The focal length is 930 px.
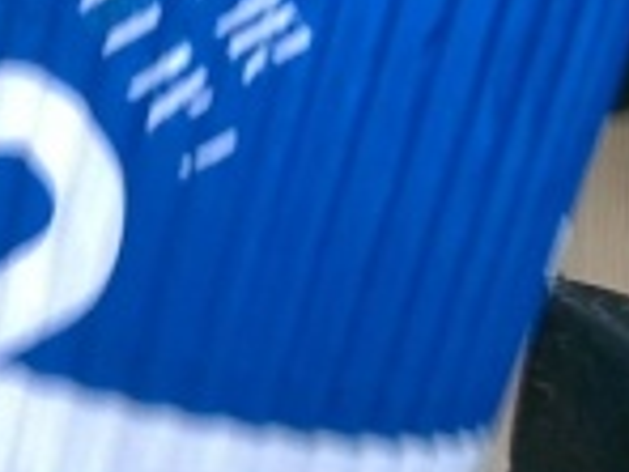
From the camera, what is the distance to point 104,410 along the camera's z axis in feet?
0.256

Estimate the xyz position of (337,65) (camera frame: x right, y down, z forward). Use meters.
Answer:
(0.001, -0.013, 0.074)

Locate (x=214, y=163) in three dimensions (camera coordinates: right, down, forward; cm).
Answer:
(-0.8, -0.6, 7.4)

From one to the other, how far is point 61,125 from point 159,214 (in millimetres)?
11

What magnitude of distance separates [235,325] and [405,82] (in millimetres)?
23

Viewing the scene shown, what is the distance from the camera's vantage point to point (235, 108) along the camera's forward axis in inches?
2.89

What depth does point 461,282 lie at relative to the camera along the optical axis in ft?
0.273

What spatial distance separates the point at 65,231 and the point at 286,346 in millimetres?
21

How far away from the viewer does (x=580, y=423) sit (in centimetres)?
9.4

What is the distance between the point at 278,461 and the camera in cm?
8.2

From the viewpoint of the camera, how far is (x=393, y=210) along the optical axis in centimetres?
7.9

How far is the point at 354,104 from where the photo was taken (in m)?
0.075

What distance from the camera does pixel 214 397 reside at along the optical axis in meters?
0.079

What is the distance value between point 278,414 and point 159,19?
3.5cm

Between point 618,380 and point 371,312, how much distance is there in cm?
2.4

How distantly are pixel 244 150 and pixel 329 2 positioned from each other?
13 mm

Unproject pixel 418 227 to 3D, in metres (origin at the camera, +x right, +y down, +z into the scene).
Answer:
(0.008, -0.001, 0.080)

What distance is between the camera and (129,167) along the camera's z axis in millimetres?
74
